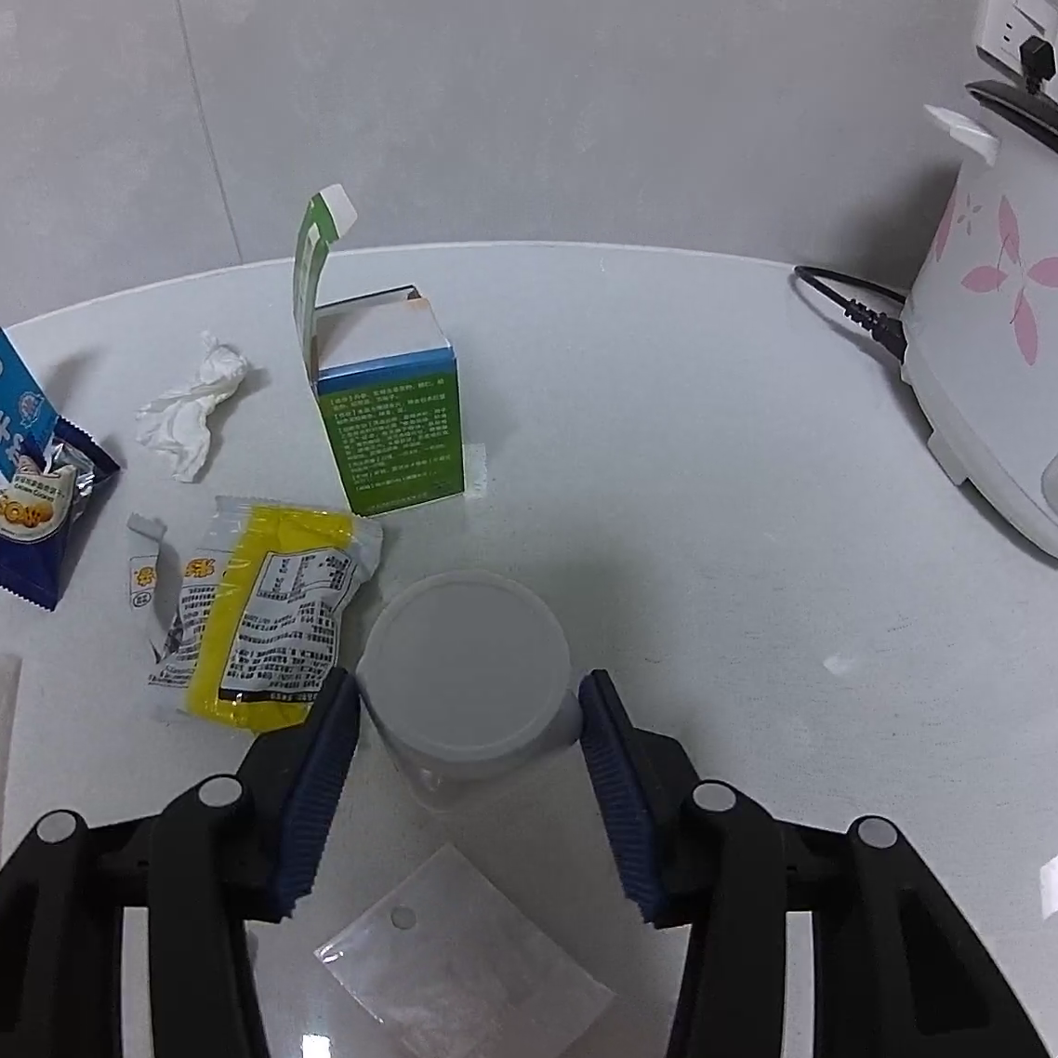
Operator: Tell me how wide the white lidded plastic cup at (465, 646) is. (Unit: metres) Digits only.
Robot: 0.038
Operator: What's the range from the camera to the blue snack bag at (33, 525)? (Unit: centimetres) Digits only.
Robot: 20.2
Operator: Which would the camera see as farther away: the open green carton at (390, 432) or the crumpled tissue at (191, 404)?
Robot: crumpled tissue
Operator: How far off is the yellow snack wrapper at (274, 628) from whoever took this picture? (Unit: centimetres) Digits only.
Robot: 18.2
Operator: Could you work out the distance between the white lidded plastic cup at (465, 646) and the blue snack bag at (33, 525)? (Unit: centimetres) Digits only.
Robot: 22.3
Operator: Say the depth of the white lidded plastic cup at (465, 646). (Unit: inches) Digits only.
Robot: 3.9
